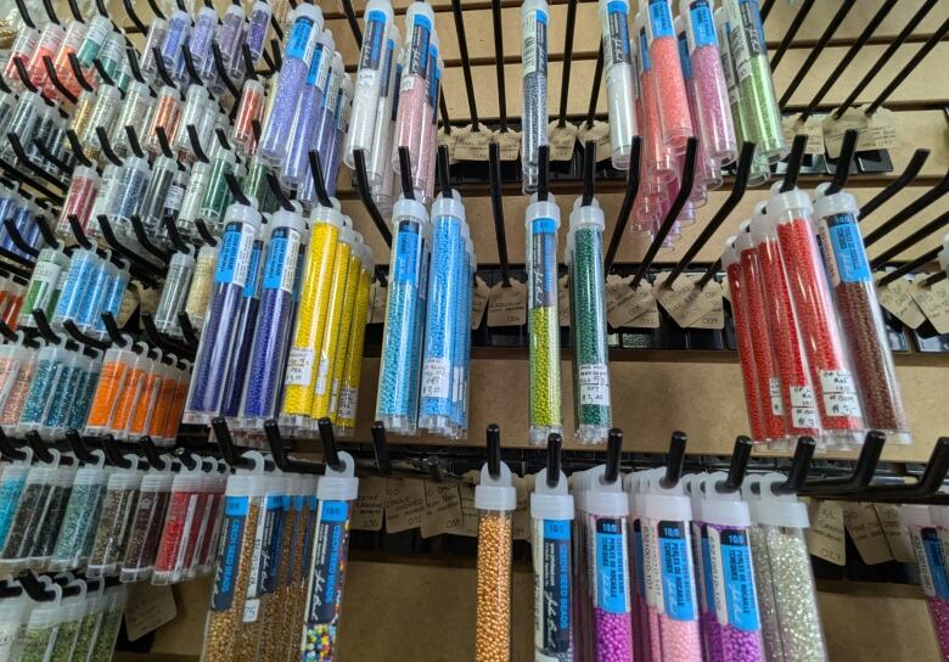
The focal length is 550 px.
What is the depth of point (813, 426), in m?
0.267
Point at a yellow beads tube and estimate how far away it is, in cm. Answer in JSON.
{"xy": [309, 318], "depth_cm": 32.9}
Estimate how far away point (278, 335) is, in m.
0.343
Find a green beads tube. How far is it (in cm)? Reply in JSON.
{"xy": [544, 318], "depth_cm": 31.9}
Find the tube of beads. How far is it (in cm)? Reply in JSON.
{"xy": [815, 315], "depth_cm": 27.8}
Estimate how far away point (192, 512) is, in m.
0.366
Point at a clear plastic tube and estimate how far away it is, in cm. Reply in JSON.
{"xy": [860, 313], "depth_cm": 27.7}
